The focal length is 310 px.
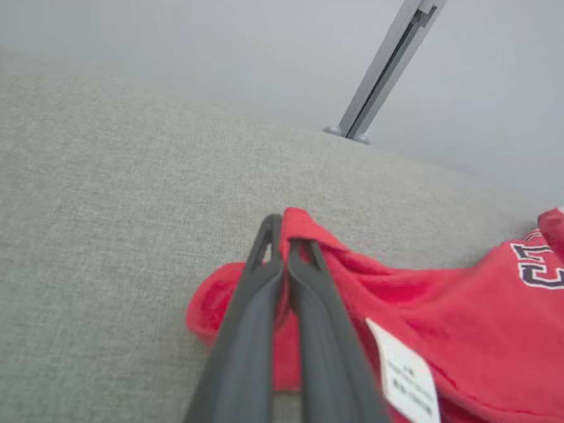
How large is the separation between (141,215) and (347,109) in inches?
21.24

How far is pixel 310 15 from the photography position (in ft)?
1.670

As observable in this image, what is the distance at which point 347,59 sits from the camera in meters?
0.560

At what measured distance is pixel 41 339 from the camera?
0.124 metres

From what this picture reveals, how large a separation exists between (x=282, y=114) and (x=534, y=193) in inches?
27.07

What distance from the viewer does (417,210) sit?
0.901 ft

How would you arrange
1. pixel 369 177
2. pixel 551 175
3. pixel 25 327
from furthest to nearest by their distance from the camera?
pixel 551 175 > pixel 369 177 > pixel 25 327

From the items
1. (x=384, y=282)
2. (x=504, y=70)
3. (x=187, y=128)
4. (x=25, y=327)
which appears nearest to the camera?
(x=25, y=327)

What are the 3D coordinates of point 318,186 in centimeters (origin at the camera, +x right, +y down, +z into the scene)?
(3.0, -2.1, 25.2)

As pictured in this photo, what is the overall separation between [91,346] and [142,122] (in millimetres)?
174

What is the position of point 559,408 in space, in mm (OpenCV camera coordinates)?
(141, 101, 149)

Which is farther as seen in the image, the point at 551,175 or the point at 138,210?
the point at 551,175

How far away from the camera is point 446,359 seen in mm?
151

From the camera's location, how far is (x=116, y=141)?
21.7 centimetres

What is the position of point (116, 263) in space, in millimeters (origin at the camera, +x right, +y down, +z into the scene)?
(-81, 25, 154)

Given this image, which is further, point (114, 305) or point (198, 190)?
point (198, 190)

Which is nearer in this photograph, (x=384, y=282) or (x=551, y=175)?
(x=384, y=282)

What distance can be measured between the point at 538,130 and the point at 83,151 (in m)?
0.842

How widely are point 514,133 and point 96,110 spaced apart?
2.589ft

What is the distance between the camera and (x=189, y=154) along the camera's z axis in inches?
9.12

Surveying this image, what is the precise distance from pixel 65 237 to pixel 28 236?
0.015m

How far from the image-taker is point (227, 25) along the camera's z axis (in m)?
0.518

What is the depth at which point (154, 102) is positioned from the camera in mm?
273
